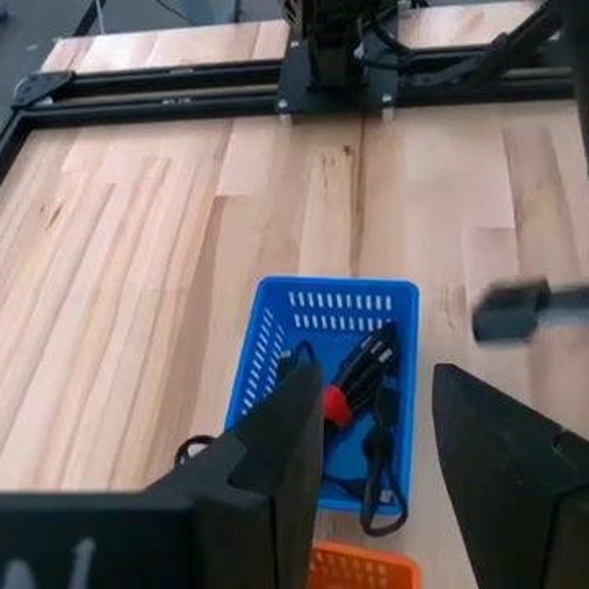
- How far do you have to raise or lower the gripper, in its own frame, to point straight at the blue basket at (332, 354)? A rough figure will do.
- down 122mm
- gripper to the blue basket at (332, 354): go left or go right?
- left
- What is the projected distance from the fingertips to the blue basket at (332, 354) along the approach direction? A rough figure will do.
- roughly 269mm
